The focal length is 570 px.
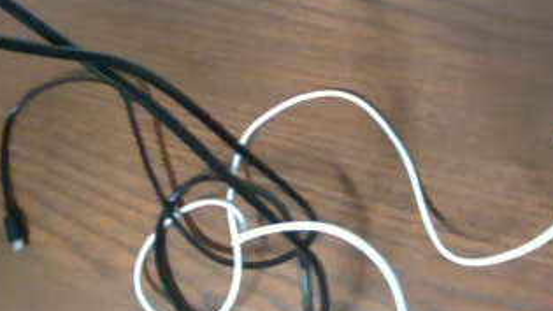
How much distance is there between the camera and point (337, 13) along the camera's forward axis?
36.6cm

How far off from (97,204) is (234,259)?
0.11 meters

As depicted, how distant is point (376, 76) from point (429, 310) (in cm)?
13.9

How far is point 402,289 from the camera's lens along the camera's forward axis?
31.4 cm

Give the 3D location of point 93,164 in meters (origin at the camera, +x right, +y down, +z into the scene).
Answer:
(-0.127, 0.006, 0.392)

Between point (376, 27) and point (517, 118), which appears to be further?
point (376, 27)

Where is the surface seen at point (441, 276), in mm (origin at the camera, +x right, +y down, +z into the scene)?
(89, 66, 310)

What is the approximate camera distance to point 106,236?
37.6 cm

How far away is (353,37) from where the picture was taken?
0.36m

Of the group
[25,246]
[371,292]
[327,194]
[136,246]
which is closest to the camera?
[371,292]

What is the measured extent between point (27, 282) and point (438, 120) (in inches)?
11.44

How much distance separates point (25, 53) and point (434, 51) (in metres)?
0.30

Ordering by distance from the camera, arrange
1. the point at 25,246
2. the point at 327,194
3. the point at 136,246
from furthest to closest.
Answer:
the point at 25,246, the point at 136,246, the point at 327,194

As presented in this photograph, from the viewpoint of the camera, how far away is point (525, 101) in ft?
1.05

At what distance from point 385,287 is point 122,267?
6.64 inches

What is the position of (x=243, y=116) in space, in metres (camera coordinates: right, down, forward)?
(-0.022, -0.025, 0.367)

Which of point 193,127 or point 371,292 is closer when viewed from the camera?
point 371,292

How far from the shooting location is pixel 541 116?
31.5 cm

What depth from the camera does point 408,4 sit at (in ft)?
1.16

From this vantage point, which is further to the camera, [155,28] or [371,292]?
[155,28]

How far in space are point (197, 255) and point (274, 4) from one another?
0.564ft

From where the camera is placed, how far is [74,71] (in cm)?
41.6

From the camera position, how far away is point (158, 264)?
1.180 feet
